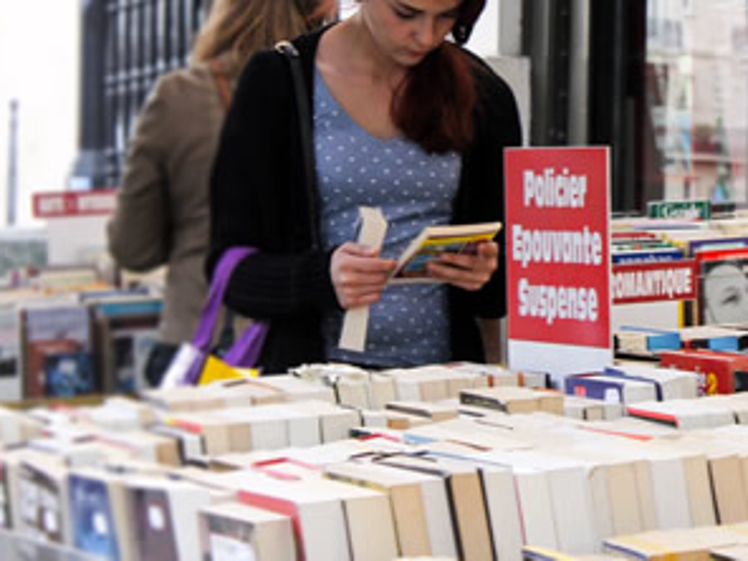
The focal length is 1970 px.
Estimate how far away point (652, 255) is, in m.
3.762
